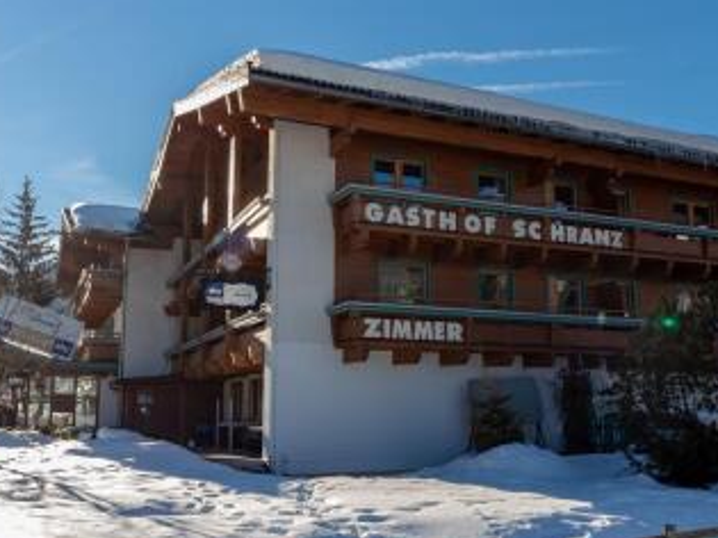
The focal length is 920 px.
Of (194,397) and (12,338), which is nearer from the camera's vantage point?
(12,338)

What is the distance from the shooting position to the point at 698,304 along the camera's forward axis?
62.6ft

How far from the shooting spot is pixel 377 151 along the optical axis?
2300 centimetres

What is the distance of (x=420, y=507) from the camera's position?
49.0 feet

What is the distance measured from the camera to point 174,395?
3050 cm

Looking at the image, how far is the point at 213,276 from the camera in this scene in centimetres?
2525

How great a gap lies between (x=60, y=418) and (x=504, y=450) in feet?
102

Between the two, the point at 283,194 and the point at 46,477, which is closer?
the point at 46,477

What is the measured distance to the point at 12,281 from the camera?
5052cm

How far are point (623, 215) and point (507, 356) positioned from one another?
19.6 feet

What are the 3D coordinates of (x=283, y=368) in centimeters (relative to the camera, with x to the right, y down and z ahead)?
(-169, 224, 2102)

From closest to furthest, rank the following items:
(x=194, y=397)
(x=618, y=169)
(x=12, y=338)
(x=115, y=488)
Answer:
(x=115, y=488) → (x=12, y=338) → (x=618, y=169) → (x=194, y=397)

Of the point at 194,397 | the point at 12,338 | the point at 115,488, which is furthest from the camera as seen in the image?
the point at 194,397

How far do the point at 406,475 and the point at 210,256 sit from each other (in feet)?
32.5

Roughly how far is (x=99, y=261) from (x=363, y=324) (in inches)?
858

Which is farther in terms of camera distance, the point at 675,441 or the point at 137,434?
the point at 137,434

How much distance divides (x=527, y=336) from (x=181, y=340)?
13.5 m

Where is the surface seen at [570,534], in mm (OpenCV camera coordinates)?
(3103, 3881, 13372)

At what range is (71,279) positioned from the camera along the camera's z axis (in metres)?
45.7

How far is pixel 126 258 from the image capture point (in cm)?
3343

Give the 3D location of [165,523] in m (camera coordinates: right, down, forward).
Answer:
(-2.58, 3.41, 12.54)

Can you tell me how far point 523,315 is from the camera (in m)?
22.6

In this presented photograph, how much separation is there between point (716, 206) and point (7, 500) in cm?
2241
